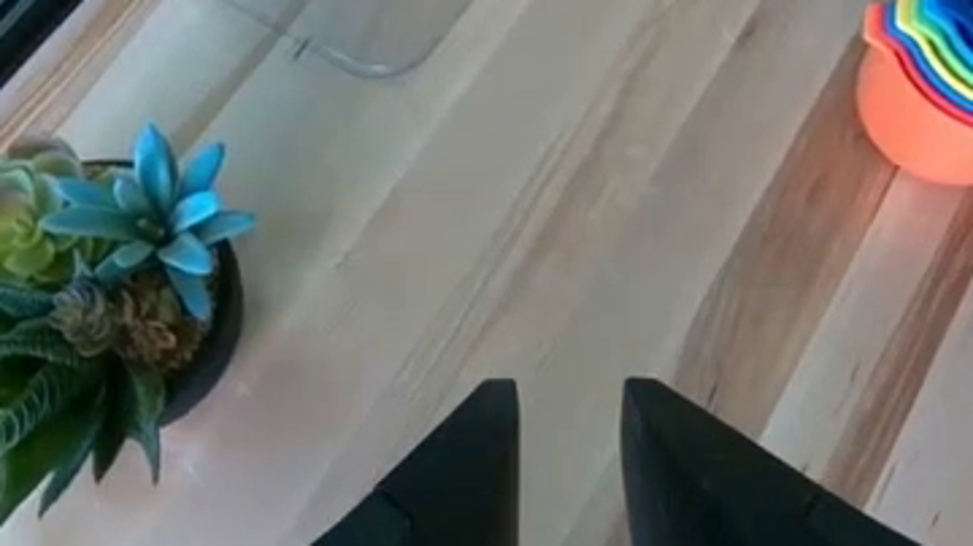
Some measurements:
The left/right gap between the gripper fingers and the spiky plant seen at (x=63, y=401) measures 5 inches left.
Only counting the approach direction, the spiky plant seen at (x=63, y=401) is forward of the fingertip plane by 5 inches.
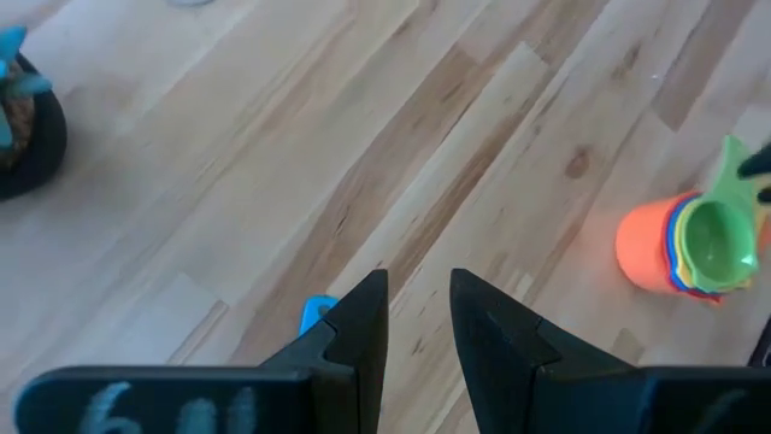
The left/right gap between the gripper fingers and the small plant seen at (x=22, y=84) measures 7 inches left.
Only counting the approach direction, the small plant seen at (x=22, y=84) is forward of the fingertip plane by 4 inches.
